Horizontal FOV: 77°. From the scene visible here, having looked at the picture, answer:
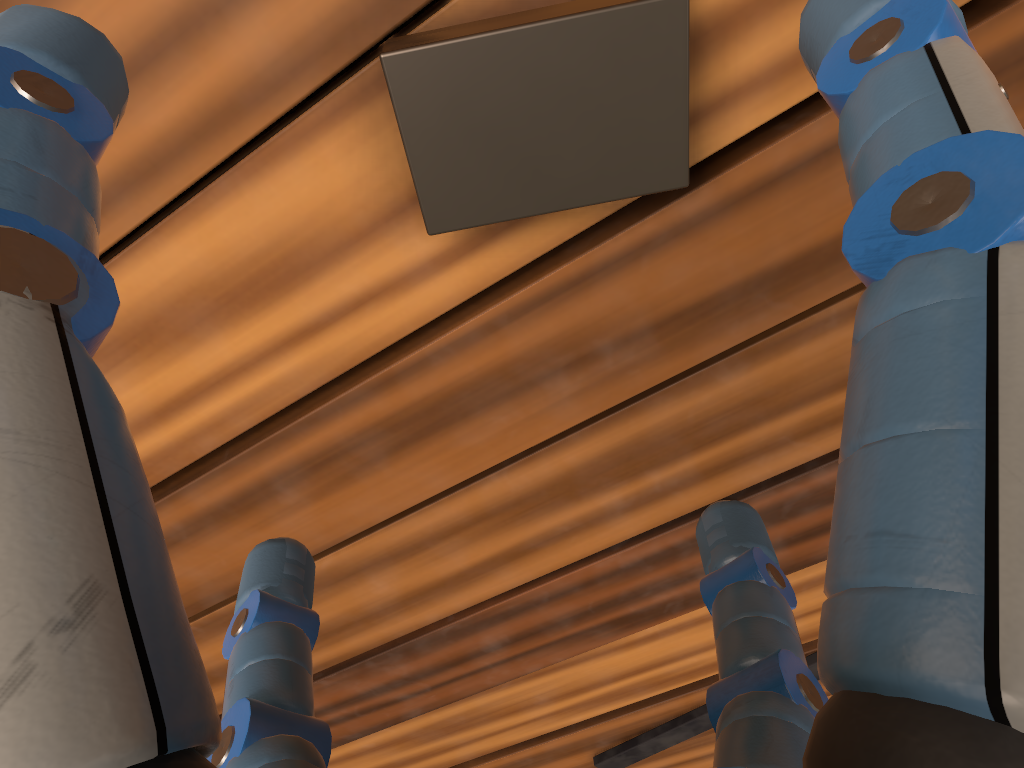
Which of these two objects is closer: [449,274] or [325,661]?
[449,274]

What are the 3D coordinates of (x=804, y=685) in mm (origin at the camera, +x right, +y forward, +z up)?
(56, 123, -57)

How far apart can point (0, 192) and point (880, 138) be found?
0.305ft

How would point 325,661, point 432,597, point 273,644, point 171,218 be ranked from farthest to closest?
point 325,661, point 432,597, point 171,218, point 273,644

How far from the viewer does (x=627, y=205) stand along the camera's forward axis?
39.8 centimetres

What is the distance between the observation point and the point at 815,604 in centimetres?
65.1

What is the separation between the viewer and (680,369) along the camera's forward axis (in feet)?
1.466

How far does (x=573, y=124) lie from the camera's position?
0.311m

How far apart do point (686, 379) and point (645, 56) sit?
230mm

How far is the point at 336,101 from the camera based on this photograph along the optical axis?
1.083 ft

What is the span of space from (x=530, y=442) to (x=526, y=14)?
0.281m

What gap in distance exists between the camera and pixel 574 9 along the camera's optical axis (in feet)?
0.950

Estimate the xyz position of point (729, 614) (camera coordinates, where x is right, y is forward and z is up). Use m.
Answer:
(0.048, 0.142, -0.051)

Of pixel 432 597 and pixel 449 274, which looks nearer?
pixel 449 274

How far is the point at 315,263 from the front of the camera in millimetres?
385

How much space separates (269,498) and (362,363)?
0.138 meters

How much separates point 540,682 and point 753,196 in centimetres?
56.5

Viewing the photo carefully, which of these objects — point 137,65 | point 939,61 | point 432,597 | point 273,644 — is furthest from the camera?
point 432,597

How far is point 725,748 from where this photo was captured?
0.111m

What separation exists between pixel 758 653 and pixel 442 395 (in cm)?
33.5

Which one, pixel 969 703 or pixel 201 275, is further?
pixel 201 275

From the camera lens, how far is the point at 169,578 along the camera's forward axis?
0.053 metres

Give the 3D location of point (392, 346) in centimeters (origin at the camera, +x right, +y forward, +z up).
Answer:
(-8.3, 44.7, 2.6)
